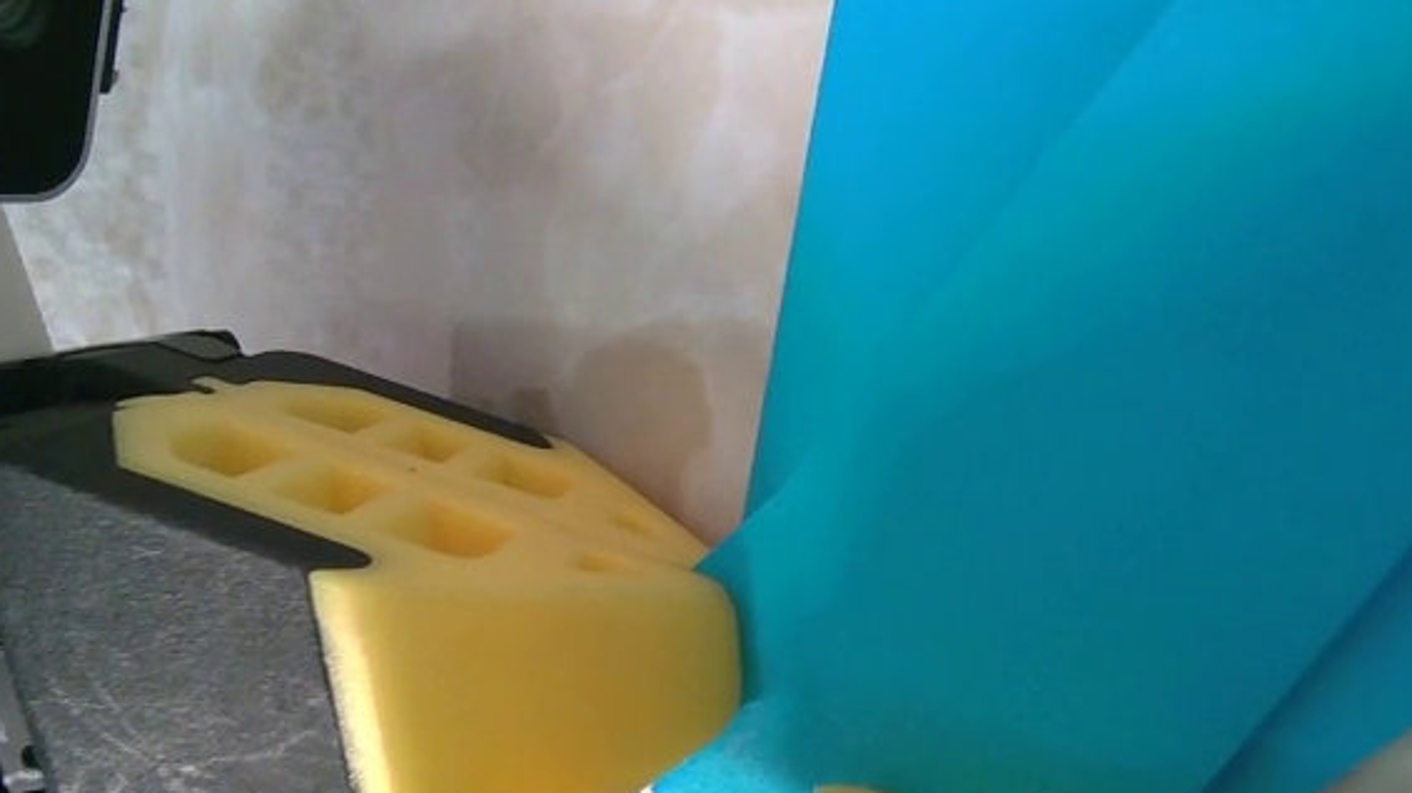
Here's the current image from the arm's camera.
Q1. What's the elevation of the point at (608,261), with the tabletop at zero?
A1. 0.0 centimetres

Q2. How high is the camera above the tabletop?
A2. 7.5 centimetres

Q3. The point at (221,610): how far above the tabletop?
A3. 5.0 centimetres

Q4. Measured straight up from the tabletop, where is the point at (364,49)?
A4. 0.0 centimetres

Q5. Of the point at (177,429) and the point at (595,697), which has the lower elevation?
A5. the point at (595,697)

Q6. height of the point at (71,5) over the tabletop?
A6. 5.1 centimetres

